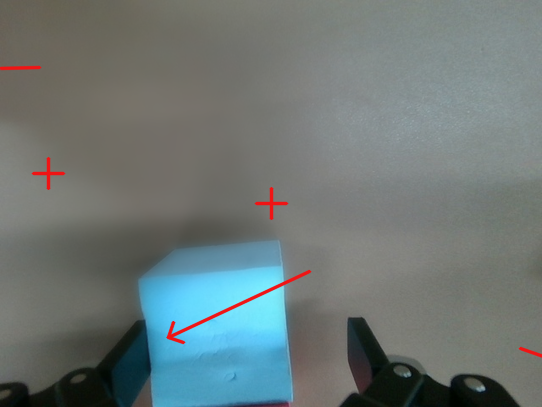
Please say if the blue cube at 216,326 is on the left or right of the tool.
Left.
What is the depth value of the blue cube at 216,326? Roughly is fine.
Roughly 5 inches.
